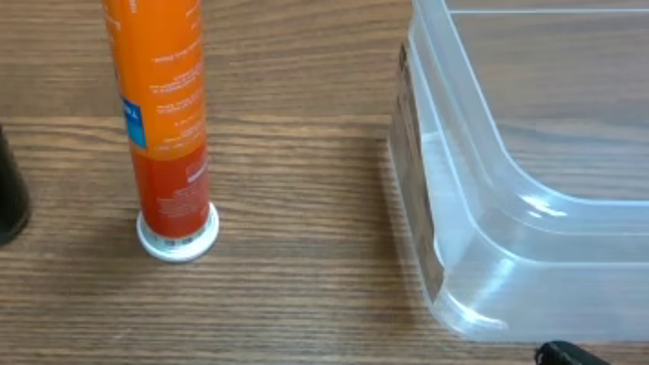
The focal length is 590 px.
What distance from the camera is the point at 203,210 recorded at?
229mm

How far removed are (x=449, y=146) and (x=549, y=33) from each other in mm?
179

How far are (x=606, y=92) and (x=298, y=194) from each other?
0.603 ft

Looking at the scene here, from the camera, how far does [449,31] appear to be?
0.205 m

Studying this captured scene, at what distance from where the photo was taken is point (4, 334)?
211 millimetres

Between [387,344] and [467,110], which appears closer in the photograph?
[467,110]

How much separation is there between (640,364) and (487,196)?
0.115 metres

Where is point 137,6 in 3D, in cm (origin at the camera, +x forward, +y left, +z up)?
(14.4, 4.8, 4.5)

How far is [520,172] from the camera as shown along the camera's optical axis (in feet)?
0.579

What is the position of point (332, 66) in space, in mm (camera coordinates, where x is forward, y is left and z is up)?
(326, -3, 64)

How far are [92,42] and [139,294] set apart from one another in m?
0.161

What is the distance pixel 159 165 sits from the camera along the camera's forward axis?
19.4 cm

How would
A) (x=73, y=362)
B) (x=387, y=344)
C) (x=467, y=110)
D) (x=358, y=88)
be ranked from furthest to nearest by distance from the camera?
(x=358, y=88), (x=387, y=344), (x=73, y=362), (x=467, y=110)

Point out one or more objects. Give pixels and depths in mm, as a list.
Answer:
- orange tube [157,79]: 164 mm

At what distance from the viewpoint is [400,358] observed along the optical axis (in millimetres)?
228

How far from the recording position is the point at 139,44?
154 mm

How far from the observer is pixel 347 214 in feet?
0.873

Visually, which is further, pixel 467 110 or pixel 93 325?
pixel 93 325
